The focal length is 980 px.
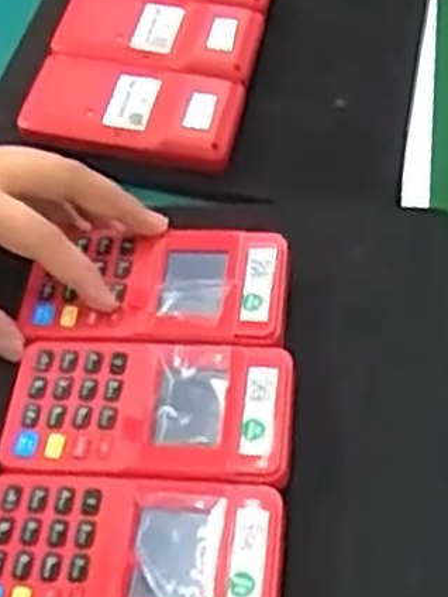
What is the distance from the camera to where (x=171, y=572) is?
396 mm

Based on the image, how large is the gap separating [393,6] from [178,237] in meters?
0.26

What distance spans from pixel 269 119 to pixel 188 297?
17.3 cm

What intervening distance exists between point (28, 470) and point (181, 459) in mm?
64

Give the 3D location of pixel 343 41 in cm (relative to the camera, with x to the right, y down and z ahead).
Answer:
(7.6, -16.3, 60.6)

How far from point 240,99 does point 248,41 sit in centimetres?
5.3

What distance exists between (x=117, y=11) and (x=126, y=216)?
0.21 meters

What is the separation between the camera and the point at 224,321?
453mm

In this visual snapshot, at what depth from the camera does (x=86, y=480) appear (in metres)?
0.42

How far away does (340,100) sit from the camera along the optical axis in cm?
58.2

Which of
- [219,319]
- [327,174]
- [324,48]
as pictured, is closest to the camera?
[219,319]

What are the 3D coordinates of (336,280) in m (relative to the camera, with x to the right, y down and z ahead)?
(0.057, -0.010, 0.498)

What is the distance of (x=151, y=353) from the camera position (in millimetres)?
447

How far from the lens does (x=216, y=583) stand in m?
0.39

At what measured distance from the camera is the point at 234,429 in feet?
1.39

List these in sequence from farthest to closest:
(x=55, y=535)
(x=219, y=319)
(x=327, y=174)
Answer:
(x=327, y=174) > (x=219, y=319) > (x=55, y=535)

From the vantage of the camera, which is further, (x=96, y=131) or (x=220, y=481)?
(x=96, y=131)

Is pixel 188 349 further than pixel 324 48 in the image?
No

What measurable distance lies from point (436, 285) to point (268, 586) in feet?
0.59

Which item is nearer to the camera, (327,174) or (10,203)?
(10,203)

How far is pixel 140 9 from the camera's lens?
617 mm

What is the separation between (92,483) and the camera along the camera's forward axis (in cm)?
42.0

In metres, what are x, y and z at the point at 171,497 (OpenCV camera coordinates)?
(-0.021, 0.080, 0.413)
